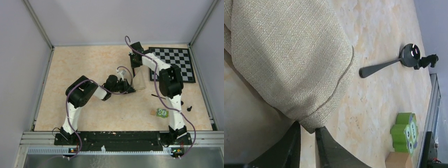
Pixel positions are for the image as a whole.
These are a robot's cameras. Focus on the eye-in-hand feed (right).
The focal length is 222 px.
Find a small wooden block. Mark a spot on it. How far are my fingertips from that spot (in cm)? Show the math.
Where the fingertips would meet: pixel (307, 127), depth ~ 14.9 cm
Small wooden block: pixel (399, 161), depth ~ 27.4 cm
Forward = object depth - fingertip depth = 27.4 - 14.9 = 12.5 cm
Right of the fingertips ~ 11.4 cm
Down from the fingertips ~ 5.8 cm
Total distance = sqrt(forward**2 + right**2 + down**2) = sqrt(12.5**2 + 11.4**2 + 5.8**2) = 17.9 cm
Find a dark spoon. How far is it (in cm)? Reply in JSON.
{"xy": [383, 67], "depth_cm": 29.1}
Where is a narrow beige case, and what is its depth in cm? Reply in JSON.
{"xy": [291, 42], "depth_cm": 12.3}
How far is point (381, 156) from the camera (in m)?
0.271
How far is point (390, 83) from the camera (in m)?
0.313
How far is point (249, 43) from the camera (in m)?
0.109
